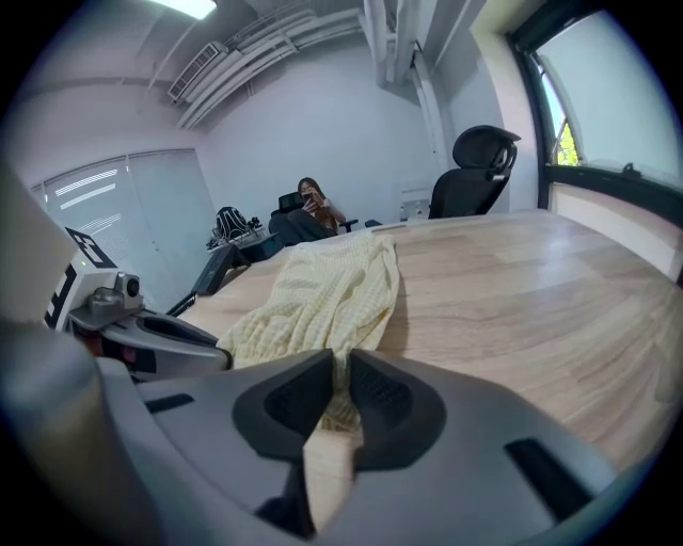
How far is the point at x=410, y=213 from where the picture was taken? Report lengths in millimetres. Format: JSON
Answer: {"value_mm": 1463}
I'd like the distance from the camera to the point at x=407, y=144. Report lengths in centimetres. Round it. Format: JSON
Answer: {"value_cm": 138}
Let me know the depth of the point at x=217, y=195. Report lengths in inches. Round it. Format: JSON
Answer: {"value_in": 78}
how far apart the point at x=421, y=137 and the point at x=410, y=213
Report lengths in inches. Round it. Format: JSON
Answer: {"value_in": 35}
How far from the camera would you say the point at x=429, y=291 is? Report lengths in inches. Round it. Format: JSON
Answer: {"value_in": 8}
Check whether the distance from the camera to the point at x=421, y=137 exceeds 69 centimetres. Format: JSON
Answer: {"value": true}
